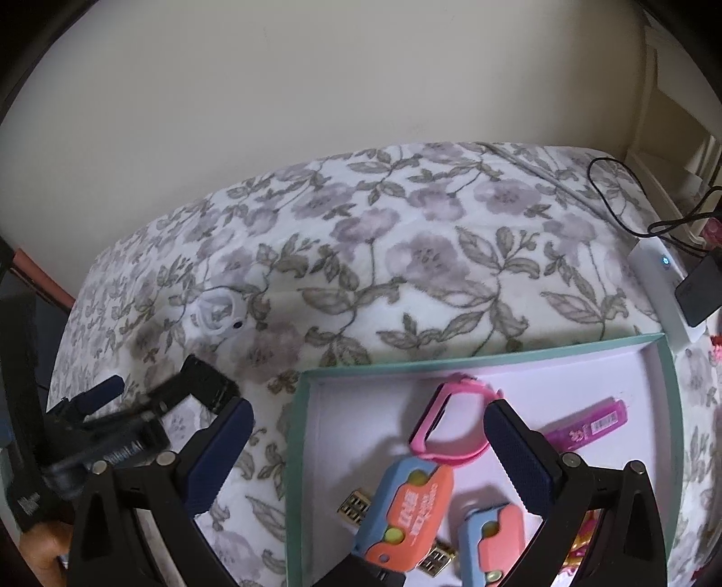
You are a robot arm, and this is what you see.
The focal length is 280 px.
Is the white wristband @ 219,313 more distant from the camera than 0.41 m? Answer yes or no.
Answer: No.
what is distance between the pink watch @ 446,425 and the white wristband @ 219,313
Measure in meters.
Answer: 0.244 m.
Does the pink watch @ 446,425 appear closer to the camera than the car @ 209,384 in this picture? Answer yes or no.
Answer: Yes.
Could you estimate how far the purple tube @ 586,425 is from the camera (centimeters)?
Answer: 13.4 cm.
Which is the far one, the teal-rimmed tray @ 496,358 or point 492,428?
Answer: The teal-rimmed tray @ 496,358.
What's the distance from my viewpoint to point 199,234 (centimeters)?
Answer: 35.4 cm.
